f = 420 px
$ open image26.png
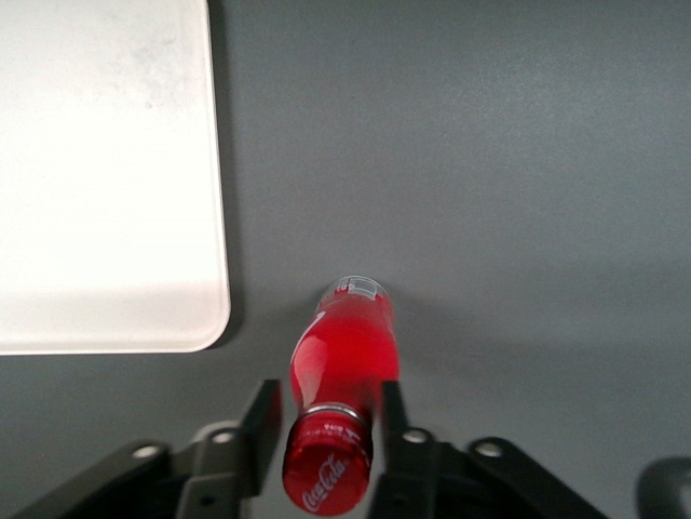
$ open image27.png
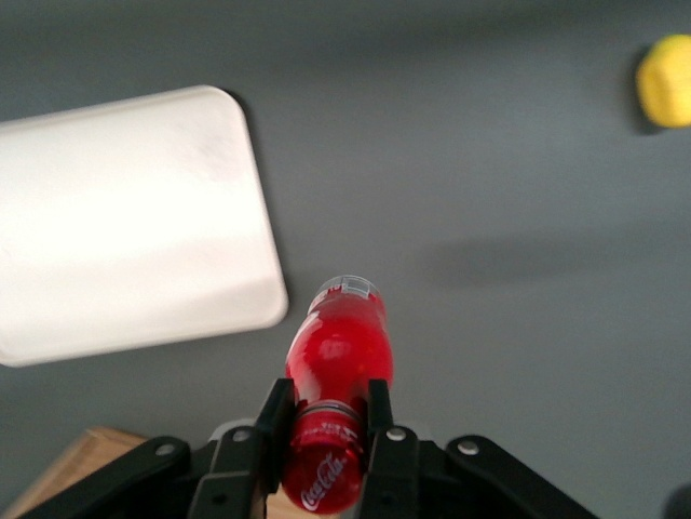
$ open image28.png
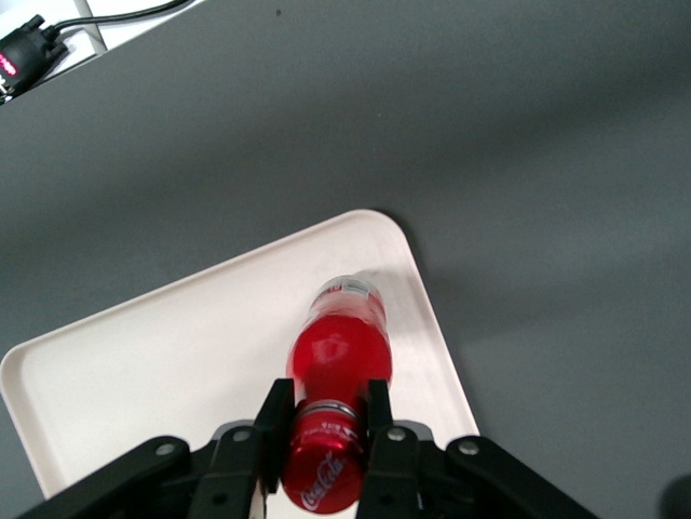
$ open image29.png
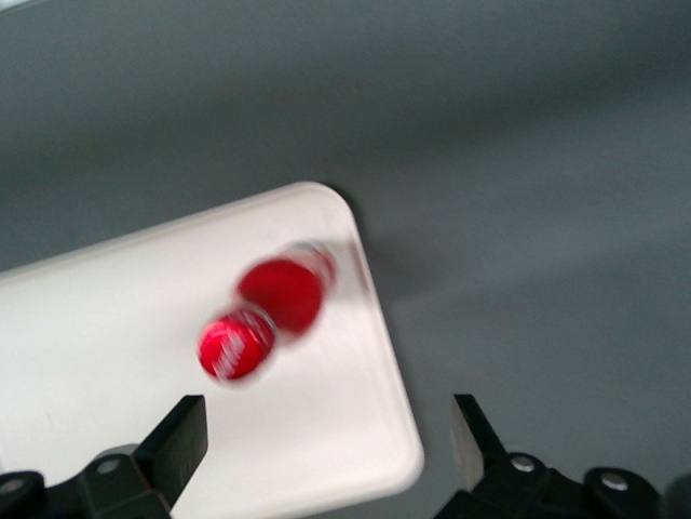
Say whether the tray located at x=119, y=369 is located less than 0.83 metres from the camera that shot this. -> Yes
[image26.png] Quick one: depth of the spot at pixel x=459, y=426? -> 0.313 metres
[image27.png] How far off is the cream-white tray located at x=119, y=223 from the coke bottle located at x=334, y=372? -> 0.402 metres
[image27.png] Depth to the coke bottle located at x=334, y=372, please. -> 0.161 metres
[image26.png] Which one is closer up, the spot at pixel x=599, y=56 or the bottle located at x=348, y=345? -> The bottle located at x=348, y=345
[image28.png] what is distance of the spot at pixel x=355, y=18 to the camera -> 0.305 metres
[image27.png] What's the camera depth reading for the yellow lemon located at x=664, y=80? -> 0.380 metres
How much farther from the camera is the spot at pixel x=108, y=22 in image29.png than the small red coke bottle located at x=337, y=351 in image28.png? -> 0.142 metres
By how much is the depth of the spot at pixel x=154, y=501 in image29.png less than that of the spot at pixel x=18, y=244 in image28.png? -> 0.274 metres
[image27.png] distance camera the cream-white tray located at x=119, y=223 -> 0.463 metres
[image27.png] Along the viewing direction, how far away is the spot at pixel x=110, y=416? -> 0.541 metres
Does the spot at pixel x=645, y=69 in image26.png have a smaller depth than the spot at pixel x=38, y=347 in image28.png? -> Yes
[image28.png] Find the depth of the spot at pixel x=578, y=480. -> 0.316 metres
